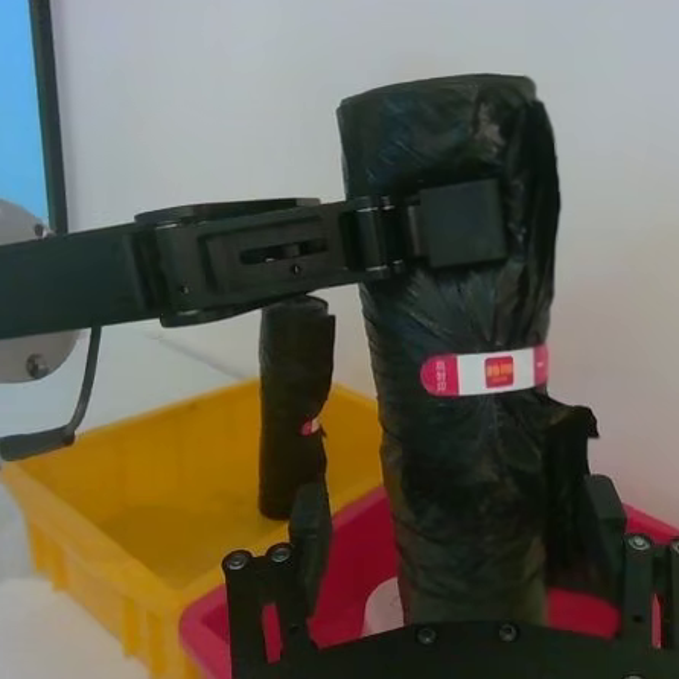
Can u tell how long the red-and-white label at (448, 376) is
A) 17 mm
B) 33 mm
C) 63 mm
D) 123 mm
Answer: B) 33 mm
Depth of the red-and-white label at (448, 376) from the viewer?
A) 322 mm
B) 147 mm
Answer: B) 147 mm
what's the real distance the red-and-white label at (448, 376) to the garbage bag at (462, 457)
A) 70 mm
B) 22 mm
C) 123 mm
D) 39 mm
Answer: B) 22 mm
